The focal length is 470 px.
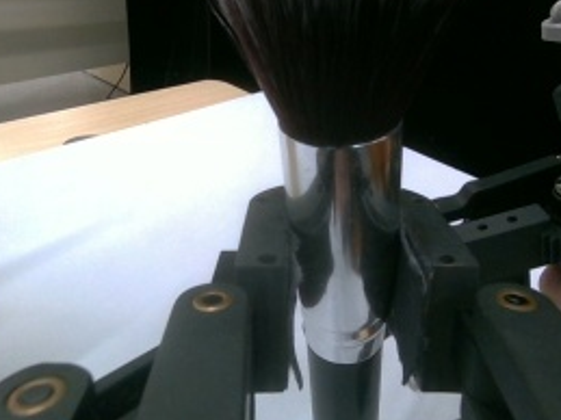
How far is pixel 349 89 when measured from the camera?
6.8 centimetres

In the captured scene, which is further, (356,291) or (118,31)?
(118,31)

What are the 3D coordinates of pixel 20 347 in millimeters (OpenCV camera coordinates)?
(-127, 67, 235)

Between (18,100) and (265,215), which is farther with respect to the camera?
(18,100)

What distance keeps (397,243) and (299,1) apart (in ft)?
0.15

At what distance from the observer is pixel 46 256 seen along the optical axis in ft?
0.94

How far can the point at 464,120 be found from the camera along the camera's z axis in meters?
0.99

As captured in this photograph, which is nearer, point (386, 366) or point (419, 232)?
point (419, 232)

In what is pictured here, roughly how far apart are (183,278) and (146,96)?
0.34 meters

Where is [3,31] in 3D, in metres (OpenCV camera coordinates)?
(-0.817, -0.527, 1.385)

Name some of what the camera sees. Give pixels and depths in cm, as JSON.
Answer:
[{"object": "makeup brush", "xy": [343, 198], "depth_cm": 7.8}]

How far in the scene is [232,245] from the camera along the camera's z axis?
0.33 meters

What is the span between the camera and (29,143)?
424mm

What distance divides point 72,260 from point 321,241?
24.6cm

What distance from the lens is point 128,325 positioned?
0.840ft

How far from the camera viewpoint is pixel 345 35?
0.206 ft

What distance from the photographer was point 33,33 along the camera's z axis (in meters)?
1.46

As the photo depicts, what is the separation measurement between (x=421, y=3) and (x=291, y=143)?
29 mm
